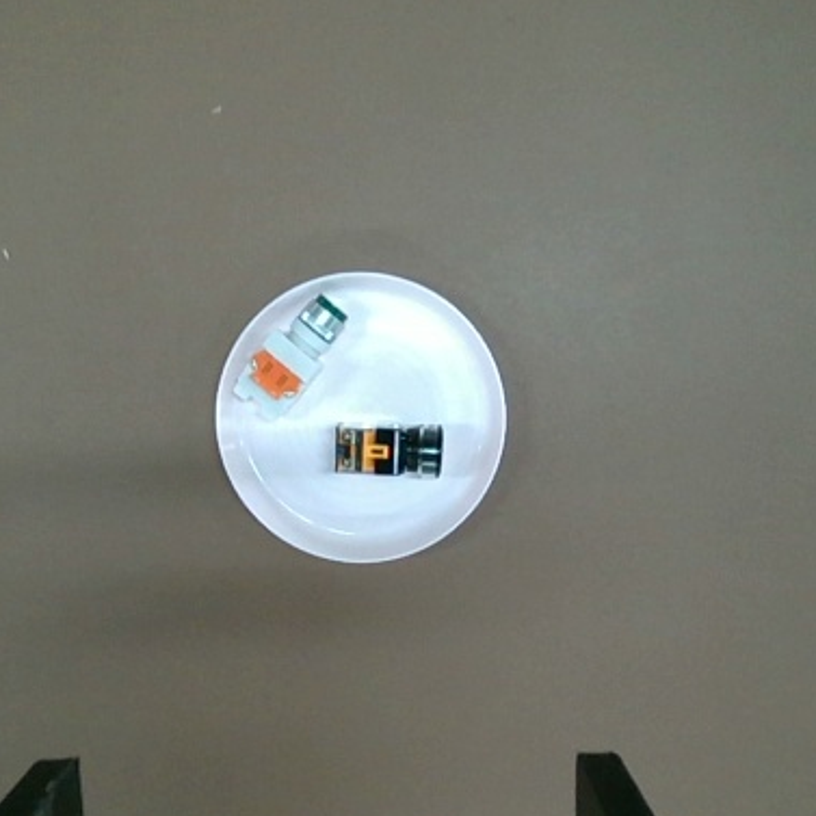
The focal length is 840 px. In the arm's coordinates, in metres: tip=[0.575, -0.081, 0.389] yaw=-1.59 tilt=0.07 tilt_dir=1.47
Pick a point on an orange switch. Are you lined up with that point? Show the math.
Orange switch: at (275, 375)
Where the gripper would land: (402, 493)
Gap right in the picture ≈ -0.076 m
Gap up in the picture ≈ 0.077 m
Picture right, in the arm's axes = (cos(yaw), sin(yaw)) = (cos(-1.59), sin(-1.59)) = (-0.019, -1.000)
Picture up, in the arm's axes = (-sin(yaw), cos(yaw)) = (1.000, -0.019)
Move = gap right · picture right + gap up · picture up = -0.076 · (-0.019, -1.000) + 0.077 · (1.000, -0.019) = (0.078, 0.075) m
Goal = tip + move = (0.575, -0.081) + (0.078, 0.075) = (0.653, -0.006) m
Length of the move = √(0.078² + 0.075²) = 0.108 m
Lined up (within 0.02 m)? 0.108 ≥ 0.02, so no
